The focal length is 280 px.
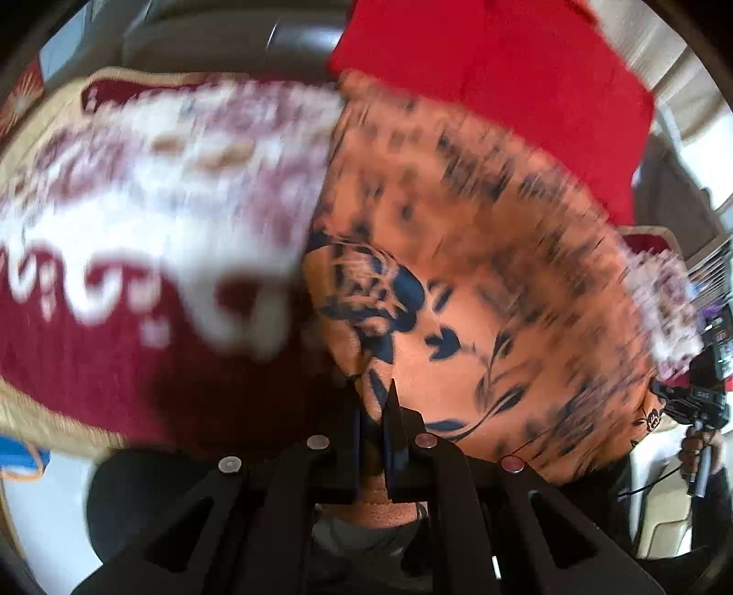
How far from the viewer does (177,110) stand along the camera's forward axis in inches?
7.92

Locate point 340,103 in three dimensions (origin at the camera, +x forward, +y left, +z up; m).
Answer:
(0.251, 0.028, 0.235)

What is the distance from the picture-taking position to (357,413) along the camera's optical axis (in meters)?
0.089

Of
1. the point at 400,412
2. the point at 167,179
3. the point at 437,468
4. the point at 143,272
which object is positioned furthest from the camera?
the point at 167,179

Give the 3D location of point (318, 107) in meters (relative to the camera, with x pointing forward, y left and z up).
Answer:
(0.240, 0.050, 0.220)

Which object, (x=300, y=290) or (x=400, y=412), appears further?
(x=300, y=290)

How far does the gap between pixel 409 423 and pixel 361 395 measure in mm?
21

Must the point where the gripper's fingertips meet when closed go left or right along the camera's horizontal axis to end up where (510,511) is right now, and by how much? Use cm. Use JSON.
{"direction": "right", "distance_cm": 3.4}

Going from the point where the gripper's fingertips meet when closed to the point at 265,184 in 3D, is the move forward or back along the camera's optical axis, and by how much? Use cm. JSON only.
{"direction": "forward", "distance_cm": 3.7}

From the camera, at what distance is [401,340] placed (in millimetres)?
123

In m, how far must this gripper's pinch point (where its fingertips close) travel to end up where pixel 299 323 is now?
0.043

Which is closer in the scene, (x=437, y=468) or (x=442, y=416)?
(x=437, y=468)

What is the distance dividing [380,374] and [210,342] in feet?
0.262

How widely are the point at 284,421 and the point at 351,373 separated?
0.133 feet

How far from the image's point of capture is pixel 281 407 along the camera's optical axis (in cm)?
11.6

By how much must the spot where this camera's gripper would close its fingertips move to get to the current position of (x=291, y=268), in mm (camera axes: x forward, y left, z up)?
(12, 38, 58)

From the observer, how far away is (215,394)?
4.30 inches

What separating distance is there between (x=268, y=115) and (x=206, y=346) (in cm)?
23.5

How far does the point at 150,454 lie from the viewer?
0.089m

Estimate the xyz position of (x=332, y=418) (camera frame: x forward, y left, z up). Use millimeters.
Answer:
(87, 11, -35)

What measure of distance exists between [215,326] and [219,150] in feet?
0.508

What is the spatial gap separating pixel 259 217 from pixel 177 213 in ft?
0.183

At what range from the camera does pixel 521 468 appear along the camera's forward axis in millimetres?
60

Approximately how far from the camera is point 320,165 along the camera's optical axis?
0.622ft

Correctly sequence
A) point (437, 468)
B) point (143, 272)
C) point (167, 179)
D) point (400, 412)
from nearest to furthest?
point (437, 468) < point (400, 412) < point (143, 272) < point (167, 179)

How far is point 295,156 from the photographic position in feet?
0.620
